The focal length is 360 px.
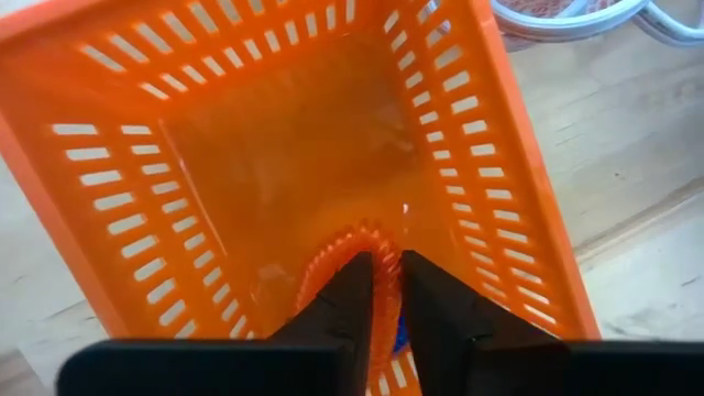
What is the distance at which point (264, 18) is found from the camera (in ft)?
0.329

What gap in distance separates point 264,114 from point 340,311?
8.9 centimetres

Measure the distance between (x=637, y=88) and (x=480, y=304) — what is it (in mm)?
136

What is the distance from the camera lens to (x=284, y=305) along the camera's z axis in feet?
0.468

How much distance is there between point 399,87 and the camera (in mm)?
131

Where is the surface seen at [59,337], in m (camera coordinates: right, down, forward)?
(-0.117, 0.054, 0.139)

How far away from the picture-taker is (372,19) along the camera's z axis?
0.404ft

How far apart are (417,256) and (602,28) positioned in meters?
0.073

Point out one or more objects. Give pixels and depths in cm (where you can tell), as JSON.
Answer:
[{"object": "red rubber band", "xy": [350, 248]}, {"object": "red-orange basket", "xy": [133, 209], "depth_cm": 10.1}]

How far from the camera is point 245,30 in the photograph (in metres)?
0.103

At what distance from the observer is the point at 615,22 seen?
8.4 cm

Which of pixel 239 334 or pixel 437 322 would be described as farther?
pixel 239 334

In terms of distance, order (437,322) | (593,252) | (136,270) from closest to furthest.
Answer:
(437,322) < (136,270) < (593,252)

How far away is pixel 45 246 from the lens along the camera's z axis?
0.439 ft

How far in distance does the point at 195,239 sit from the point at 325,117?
6.4 centimetres

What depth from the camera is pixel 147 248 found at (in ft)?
0.332

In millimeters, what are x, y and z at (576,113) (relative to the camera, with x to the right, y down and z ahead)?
(91, -36, 145)

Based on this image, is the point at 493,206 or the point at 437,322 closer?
the point at 437,322
